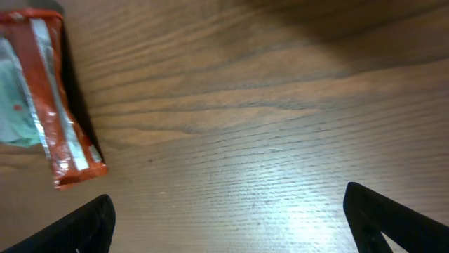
Question: how far left or right do the fingers have to go to be in line with the orange-brown snack packet located at (31, 25)
Answer: left: 6.7 inches

Question: how far left or right do the fingers have to go to be in line with the pale green packet located at (19, 134)
Answer: left: 7.9 inches

Question: How should the TCP move vertically in its camera image, up or down, to point straight at the orange-brown snack packet located at (31, 25)?
Answer: up

Question: What's the approach-axis offset to the orange-brown snack packet located at (31, 25) from the fingertips?
Answer: 5.7 inches

